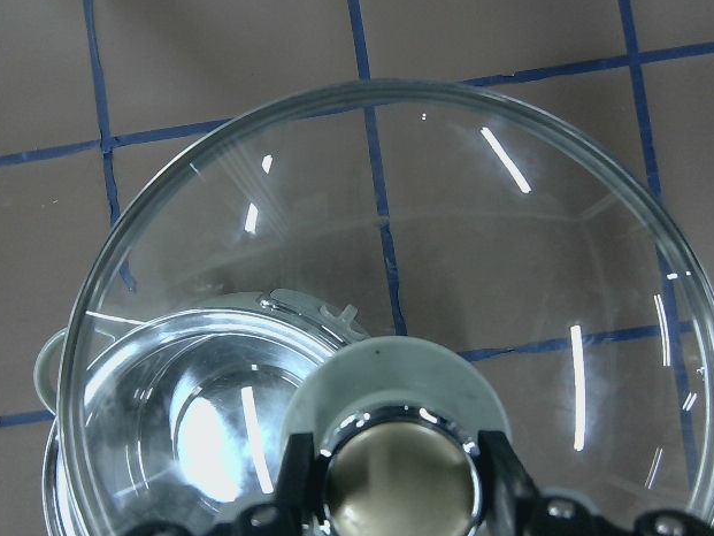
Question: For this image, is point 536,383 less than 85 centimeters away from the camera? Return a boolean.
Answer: true

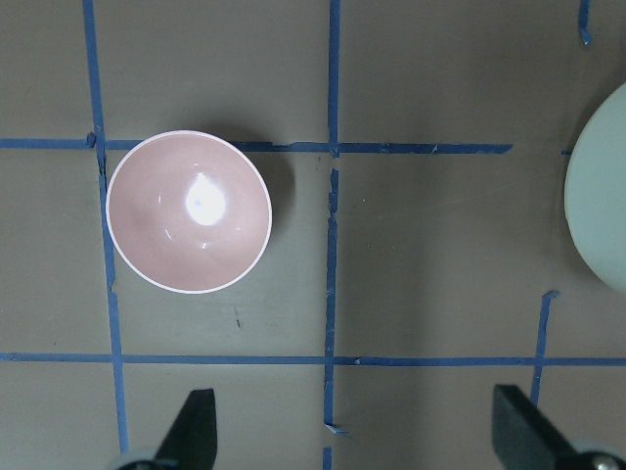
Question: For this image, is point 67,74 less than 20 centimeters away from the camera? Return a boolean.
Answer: false

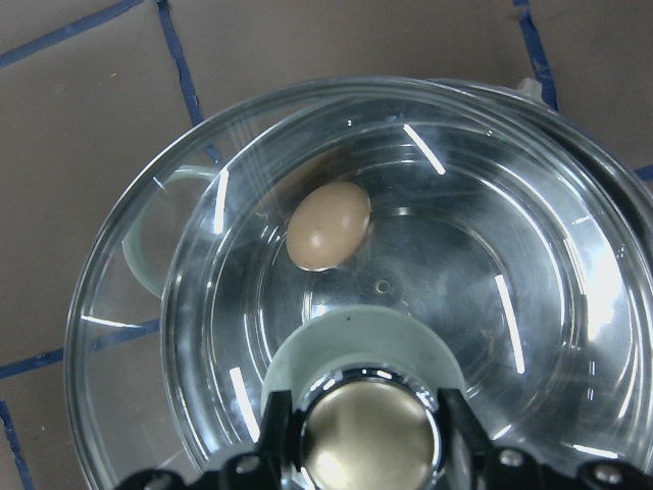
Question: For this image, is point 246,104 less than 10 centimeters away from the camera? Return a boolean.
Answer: false

